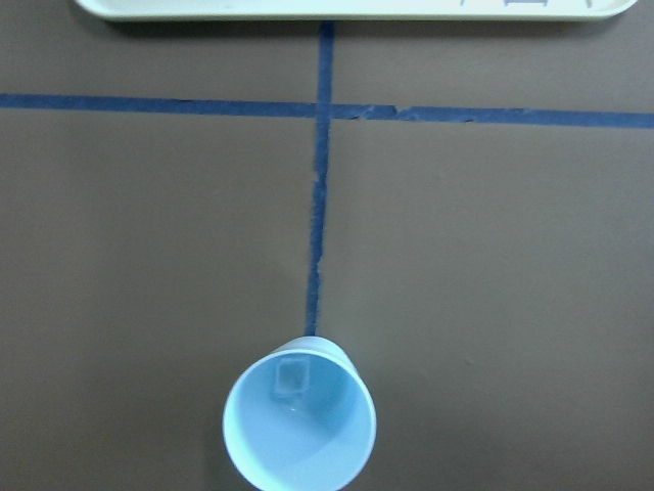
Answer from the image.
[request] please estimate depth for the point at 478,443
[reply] Estimated at 12.5 inches.
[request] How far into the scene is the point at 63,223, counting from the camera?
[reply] I'd estimate 12.7 inches.
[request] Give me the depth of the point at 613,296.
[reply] 12.3 inches or so.
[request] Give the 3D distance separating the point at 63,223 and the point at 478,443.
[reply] It comes to 12.5 inches.
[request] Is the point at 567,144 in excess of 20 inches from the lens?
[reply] no
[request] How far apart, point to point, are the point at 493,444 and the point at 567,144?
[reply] Approximately 8.1 inches.
